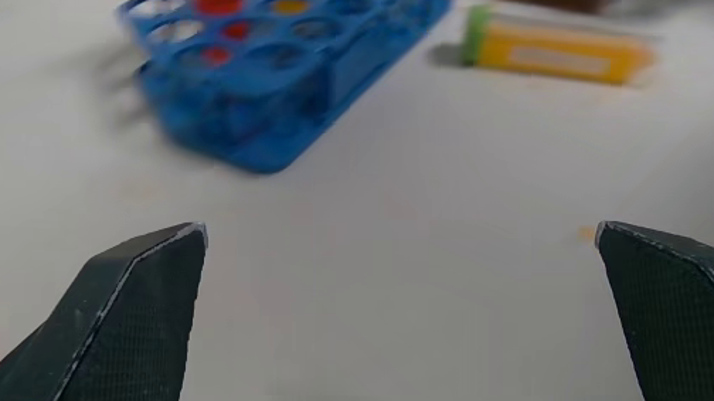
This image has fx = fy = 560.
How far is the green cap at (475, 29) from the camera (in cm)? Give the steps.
Actual size ≈ 3.7 cm
Edge pixels: (467, 64), (482, 4)
Apparent size = √((482 - 467)² + (64 - 4)²) = 62 px
Depth = focal length · actual size / apparent size = 560 · 3.7 / 62 = 33.4 cm
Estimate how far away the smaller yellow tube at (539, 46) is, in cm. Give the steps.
Actual size ≈ 10.9 cm
Edge pixels: (466, 33), (647, 66)
Apparent size = √((647 - 466)² + (66 - 33)²) = 184 px
Depth = focal length · actual size / apparent size = 560 · 10.9 / 184 = 33.2 cm
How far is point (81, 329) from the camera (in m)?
0.063
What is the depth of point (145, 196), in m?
0.256
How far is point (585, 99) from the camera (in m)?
0.321
